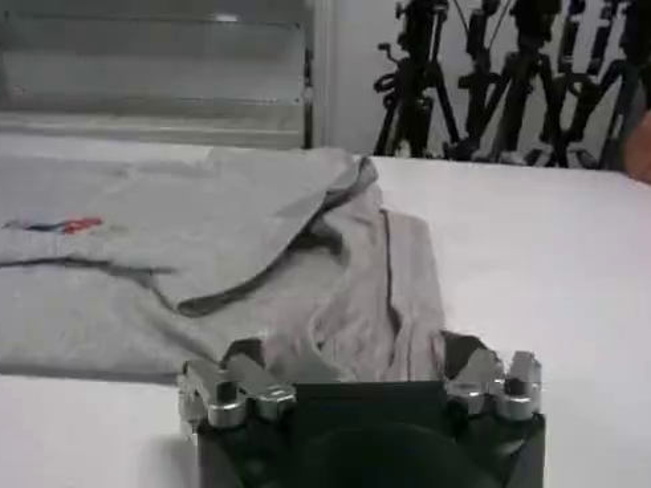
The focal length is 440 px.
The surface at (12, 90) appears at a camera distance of 1.298 m.
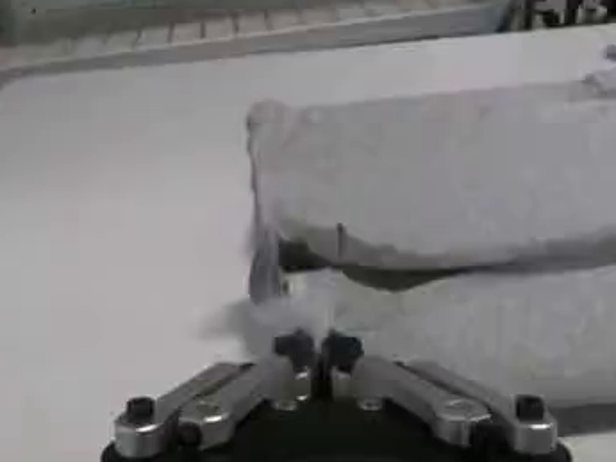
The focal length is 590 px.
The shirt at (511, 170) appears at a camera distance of 0.356 m.
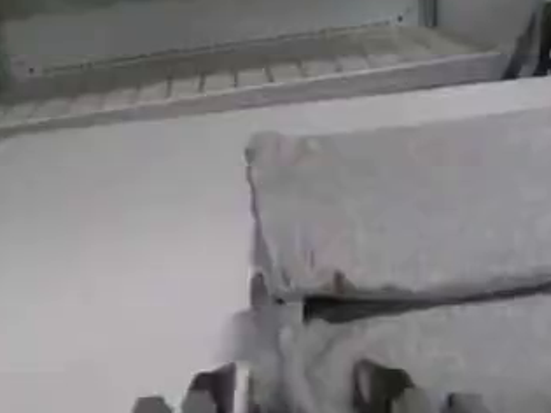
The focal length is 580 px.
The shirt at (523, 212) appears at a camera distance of 0.333 m.
